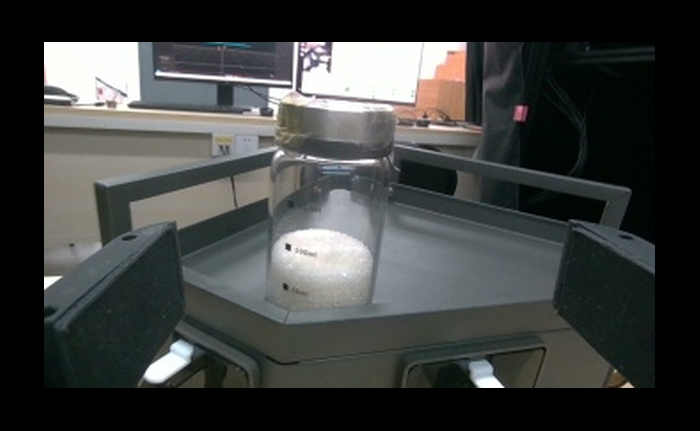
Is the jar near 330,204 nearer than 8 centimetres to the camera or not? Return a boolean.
False

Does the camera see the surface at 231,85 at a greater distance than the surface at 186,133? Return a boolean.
True

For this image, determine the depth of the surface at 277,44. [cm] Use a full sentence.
The distance from the camera to the surface at 277,44 is 174 centimetres.

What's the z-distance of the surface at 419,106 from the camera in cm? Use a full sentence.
The distance from the camera to the surface at 419,106 is 224 centimetres.

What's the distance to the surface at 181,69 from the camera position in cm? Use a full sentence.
Relative to the camera, the surface at 181,69 sits at a depth of 165 centimetres.

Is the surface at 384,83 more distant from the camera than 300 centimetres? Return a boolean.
False

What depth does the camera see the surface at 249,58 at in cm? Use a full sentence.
The distance between the camera and the surface at 249,58 comes out to 172 centimetres.

